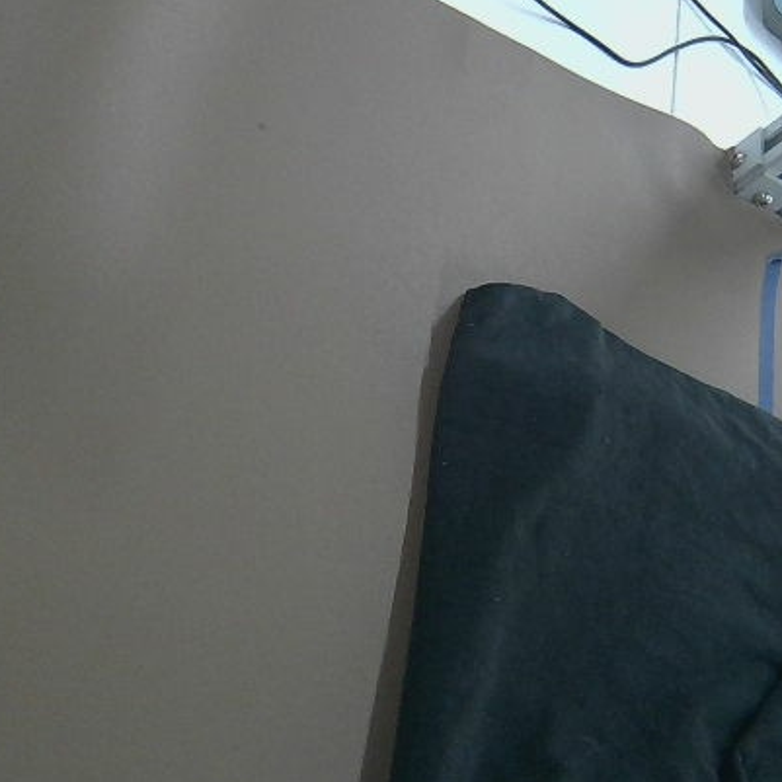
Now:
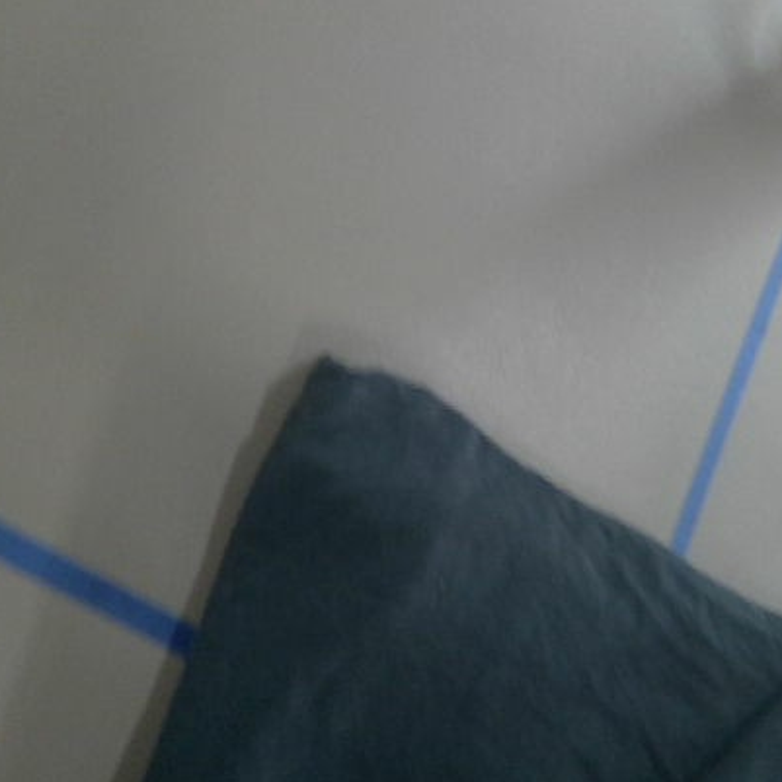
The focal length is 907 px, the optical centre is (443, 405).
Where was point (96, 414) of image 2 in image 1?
[226, 749]
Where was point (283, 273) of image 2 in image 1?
[350, 547]
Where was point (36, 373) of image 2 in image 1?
[162, 730]
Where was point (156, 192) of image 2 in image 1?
[218, 514]
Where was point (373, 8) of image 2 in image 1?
[353, 271]
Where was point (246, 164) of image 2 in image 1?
[288, 457]
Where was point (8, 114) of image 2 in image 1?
[69, 491]
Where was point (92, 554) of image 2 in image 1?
out of view
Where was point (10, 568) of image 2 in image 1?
out of view
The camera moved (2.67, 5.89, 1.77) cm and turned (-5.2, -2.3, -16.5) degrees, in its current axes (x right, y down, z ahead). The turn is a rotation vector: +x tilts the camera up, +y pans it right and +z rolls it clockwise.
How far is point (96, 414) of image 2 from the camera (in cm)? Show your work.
Match in image 1: (226, 749)
Lens distortion: small
Without the rotation = (226, 749) rotated by (5.2, 2.3, 16.5) degrees = (195, 589)
Shift in y = 589 - 414 = 175 px
Pixels from centre = 589 - 405 = 184 px
Depth = (focal length · move down - pixels from centre · move ahead) / shift = (907 · 5.89 - 184 · 1.77) / 175 = (5342.23 - 325.68) / 175 = 5016.55 / 175 = 28.7 cm
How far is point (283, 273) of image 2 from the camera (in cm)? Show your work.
Match in image 1: (350, 547)
Lens distortion: small
Without the rotation = (350, 547) rotated by (5.2, 2.3, 16.5) degrees = (363, 438)
Shift in y = 438 - 273 = 165 px
Pixels from centre = 438 - 405 = 33 px
Depth = (focal length · move down - pixels from centre · move ahead) / shift = (907 · 5.89 - 33 · 1.77) / 165 = (5342.23 - 58.41) / 165 = 5283.82 / 165 = 32.0 cm
